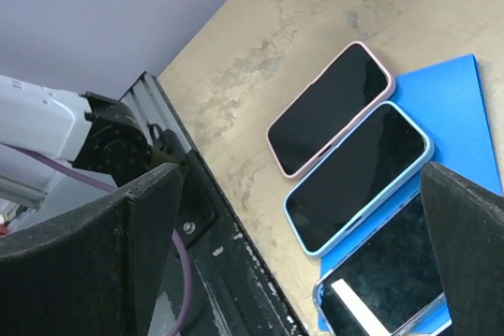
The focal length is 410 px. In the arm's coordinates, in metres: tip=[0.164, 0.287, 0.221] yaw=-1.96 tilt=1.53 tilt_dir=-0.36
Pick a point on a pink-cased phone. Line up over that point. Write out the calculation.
Pink-cased phone: at (386, 94)
Where the gripper would land: (462, 293)
Error right in the image ≈ -0.022 m
Error up in the image ≈ 0.175 m
Image right, in the arm's axes = (cos(yaw), sin(yaw)) = (cos(-1.96), sin(-1.96)) = (-0.379, -0.925)
Image up, in the arm's axes = (-sin(yaw), cos(yaw)) = (0.925, -0.379)
Move = error right · image right + error up · image up = -0.022 · (-0.379, -0.925) + 0.175 · (0.925, -0.379) = (0.170, -0.046) m
New position = tip + move = (0.164, 0.287) + (0.170, -0.046) = (0.334, 0.241) m
Distance to move = √(0.170² + (-0.046)²) = 0.176 m
Lined up before the move (within 0.02 m)? 0.176 ≥ 0.02, so no
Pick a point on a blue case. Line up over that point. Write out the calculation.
Blue case: at (408, 173)
Where the gripper would land: (462, 293)
Error right in the image ≈ -0.017 m
Error up in the image ≈ 0.094 m
Image right, in the arm's axes = (cos(yaw), sin(yaw)) = (cos(-1.96), sin(-1.96)) = (-0.379, -0.925)
Image up, in the arm's axes = (-sin(yaw), cos(yaw)) = (0.925, -0.379)
Move = error right · image right + error up · image up = -0.017 · (-0.379, -0.925) + 0.094 · (0.925, -0.379) = (0.093, -0.020) m
New position = tip + move = (0.164, 0.287) + (0.093, -0.020) = (0.257, 0.267) m
Distance to move = √(0.093² + (-0.020)²) = 0.095 m
Lined up before the move (within 0.02 m)? 0.095 ≥ 0.02, so no
